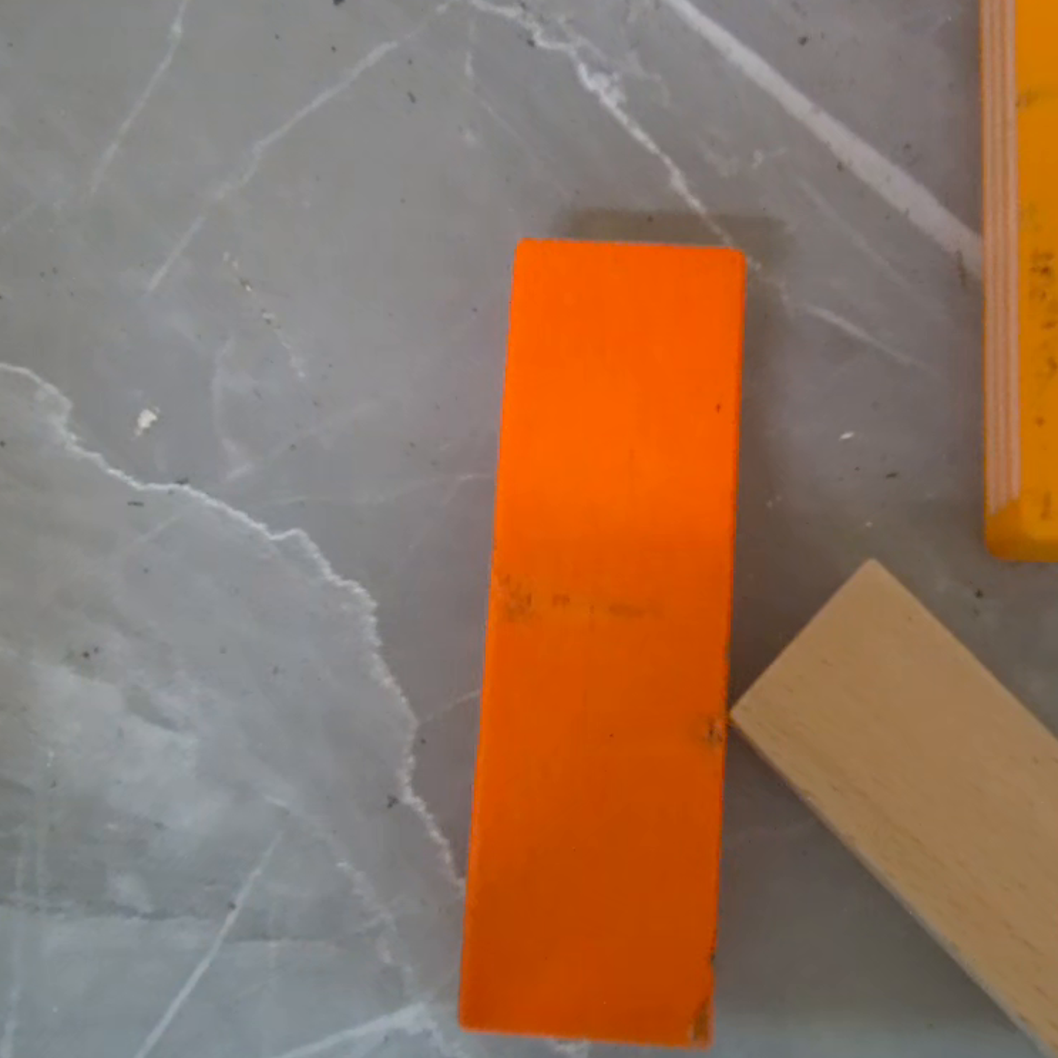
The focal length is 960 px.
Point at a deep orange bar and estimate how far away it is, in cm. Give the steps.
Pixel: (598, 644)
Opposite edges: (486, 637), (727, 649)
Size in pixels = sqrt((727 - 486)^2 + (649 - 637)^2) = 241 px
Physical size: about 2.8 cm
Distance from the camera = focal length * physical size / size in pixels = 960 * 2.8 / 241 = 11.2 cm
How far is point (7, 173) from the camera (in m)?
0.142
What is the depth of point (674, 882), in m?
0.108
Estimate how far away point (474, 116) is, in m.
0.141
